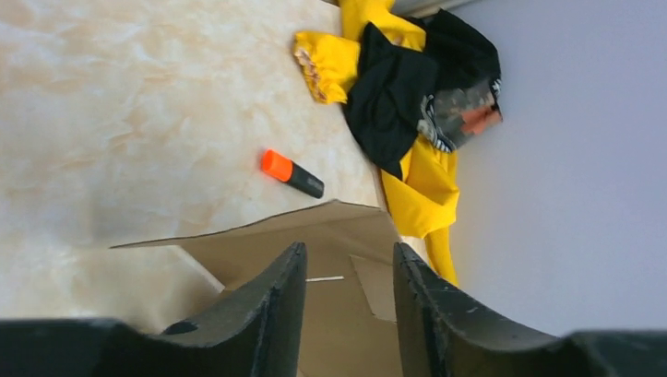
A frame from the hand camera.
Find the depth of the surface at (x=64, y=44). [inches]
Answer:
Around 11.0 inches
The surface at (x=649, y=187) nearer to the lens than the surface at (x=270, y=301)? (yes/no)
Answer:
No
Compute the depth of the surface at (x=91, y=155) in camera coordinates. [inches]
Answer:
Around 11.3 inches
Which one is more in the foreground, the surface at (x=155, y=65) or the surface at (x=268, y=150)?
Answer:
The surface at (x=155, y=65)
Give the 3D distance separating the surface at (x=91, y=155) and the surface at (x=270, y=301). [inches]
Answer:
Around 10.1 inches
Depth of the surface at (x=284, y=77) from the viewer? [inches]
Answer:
Around 19.1 inches
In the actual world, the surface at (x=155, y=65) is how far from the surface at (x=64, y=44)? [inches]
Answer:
Around 2.7 inches
